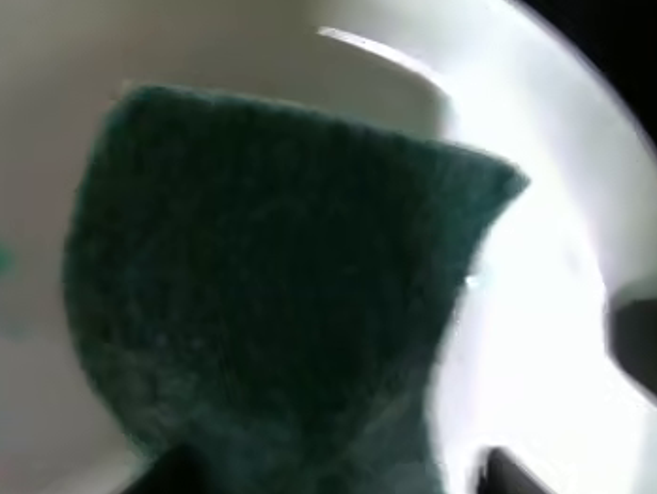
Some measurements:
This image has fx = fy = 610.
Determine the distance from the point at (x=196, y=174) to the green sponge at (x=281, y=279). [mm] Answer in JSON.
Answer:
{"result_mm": 19}
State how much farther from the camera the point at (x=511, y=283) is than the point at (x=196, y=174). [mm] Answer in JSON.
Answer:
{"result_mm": 45}
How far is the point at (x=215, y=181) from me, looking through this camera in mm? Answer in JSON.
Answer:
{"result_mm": 85}
